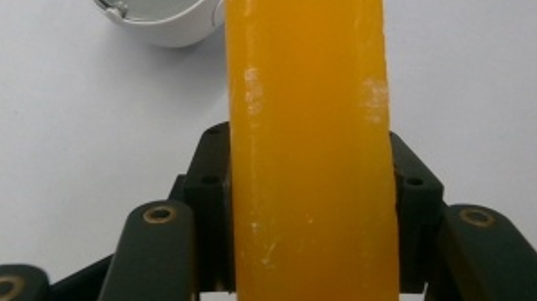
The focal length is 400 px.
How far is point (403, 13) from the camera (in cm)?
24.6
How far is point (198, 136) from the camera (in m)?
0.23
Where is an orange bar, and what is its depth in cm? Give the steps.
Pixel: (307, 173)
Edges: (230, 169), (392, 162)
Apparent size = √((392 − 230)² + (169 − 162)²) = 162 px
Actual size ≈ 3.3 cm
Distance = focal length × actual size / apparent size = 400 × 3.3 / 162 = 8.1 cm
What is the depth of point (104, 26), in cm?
25.5
